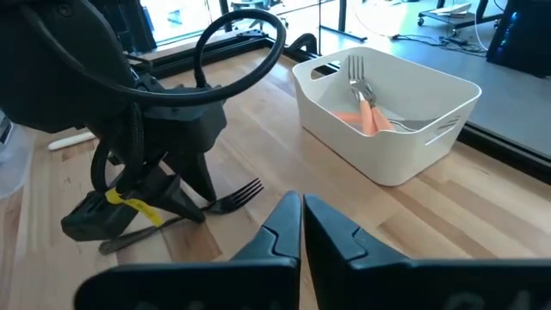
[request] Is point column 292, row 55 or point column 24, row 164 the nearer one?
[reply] Point column 24, row 164 is in front.
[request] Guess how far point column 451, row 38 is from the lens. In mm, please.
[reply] Around 2838 millimeters.
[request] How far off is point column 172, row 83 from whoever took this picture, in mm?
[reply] About 562 millimeters.
